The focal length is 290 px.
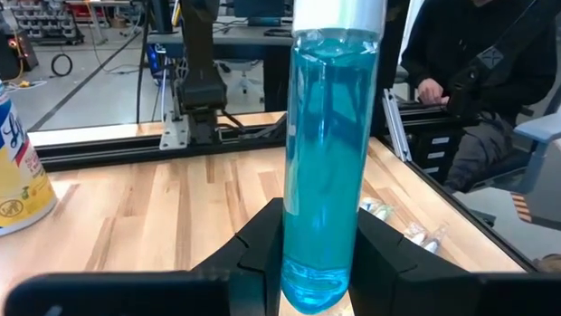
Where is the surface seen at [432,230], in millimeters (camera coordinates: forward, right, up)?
(386, 203, -97)

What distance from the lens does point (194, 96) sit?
1.539 feet

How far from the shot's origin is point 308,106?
72 millimetres

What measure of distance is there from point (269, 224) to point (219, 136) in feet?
1.576

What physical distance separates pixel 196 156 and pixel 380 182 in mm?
327

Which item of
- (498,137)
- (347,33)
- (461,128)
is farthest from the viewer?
(498,137)

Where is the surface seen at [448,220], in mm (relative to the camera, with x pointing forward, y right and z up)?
(402, 233, -87)

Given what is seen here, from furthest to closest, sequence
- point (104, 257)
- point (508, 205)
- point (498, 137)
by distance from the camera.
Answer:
point (508, 205) → point (498, 137) → point (104, 257)

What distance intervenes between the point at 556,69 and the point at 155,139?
1.314 m

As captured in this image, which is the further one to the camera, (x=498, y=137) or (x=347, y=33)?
(x=498, y=137)

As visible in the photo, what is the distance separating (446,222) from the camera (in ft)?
1.307

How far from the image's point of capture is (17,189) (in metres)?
0.362

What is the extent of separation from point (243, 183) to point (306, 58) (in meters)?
0.414

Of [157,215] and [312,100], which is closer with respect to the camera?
[312,100]

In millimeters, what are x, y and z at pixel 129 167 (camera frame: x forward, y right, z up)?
(509, -262, -16)

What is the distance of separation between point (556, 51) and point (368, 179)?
103.6 centimetres

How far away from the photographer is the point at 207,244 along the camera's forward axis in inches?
14.27

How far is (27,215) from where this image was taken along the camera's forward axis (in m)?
0.380

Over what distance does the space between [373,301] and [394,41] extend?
20.92 inches

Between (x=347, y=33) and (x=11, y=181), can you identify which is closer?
(x=347, y=33)

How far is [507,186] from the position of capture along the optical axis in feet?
3.653

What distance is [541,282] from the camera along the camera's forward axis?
0.114 feet

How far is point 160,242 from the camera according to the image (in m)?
0.364
